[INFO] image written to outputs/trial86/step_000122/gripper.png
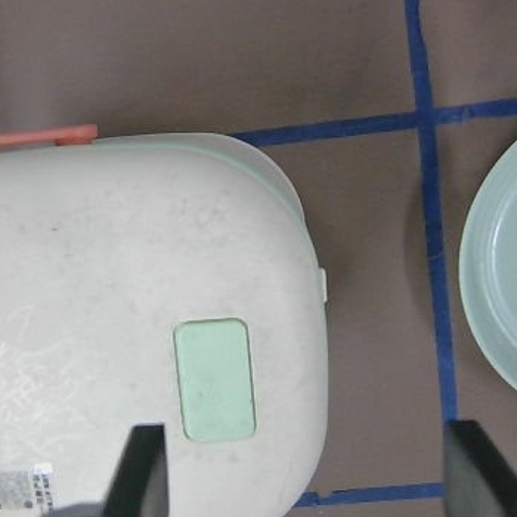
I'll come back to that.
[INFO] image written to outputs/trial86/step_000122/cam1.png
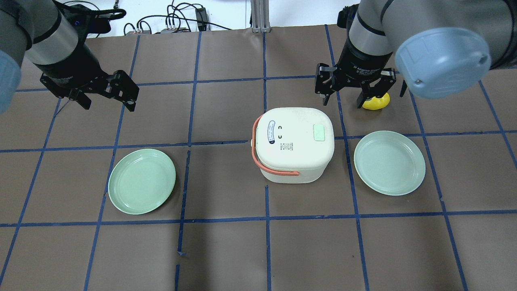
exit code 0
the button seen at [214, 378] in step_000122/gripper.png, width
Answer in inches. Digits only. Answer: 1.0
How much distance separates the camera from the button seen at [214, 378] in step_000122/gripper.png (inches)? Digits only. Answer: 9.5
